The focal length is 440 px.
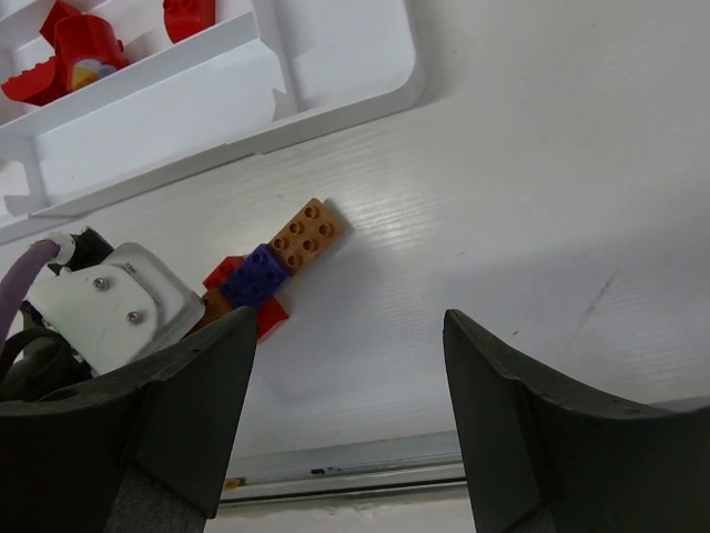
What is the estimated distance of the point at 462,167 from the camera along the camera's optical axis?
0.286 metres

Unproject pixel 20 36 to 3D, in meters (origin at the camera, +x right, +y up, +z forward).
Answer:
(-0.297, 0.196, 0.373)

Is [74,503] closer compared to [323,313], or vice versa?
[74,503]

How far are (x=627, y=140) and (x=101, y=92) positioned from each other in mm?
381

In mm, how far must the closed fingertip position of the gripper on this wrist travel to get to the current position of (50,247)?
118

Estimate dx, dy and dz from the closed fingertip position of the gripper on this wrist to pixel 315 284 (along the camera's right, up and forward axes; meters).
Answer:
(-0.031, 0.003, 0.175)

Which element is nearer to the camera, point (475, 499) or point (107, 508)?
point (107, 508)

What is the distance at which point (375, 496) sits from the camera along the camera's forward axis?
32.2 cm

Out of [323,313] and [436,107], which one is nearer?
[436,107]

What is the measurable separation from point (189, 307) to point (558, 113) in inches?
9.38

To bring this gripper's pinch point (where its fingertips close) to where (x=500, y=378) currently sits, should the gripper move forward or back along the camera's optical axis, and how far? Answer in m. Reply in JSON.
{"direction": "back", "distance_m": 0.062}

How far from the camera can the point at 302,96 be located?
31.2 centimetres

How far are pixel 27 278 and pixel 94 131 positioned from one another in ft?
0.870

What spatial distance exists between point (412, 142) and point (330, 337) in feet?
0.495

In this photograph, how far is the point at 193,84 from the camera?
33.7 centimetres

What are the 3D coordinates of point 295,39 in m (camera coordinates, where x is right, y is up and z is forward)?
(-0.049, 0.160, 0.309)

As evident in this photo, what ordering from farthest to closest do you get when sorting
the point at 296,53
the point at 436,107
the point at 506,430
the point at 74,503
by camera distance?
the point at 296,53
the point at 436,107
the point at 506,430
the point at 74,503

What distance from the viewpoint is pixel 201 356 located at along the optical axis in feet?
0.331

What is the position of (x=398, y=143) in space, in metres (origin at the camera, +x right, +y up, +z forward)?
(0.023, 0.081, 0.297)

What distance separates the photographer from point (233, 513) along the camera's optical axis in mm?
358

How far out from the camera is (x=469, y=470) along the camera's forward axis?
11.2 centimetres

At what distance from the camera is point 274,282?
302mm

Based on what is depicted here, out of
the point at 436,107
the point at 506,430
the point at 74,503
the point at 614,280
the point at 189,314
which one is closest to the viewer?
the point at 74,503

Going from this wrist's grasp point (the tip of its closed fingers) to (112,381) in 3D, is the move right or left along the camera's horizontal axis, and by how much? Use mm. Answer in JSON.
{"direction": "left", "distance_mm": 43}

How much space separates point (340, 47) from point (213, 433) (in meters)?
0.273

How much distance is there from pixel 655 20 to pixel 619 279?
15.1 centimetres

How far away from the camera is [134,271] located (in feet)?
0.575
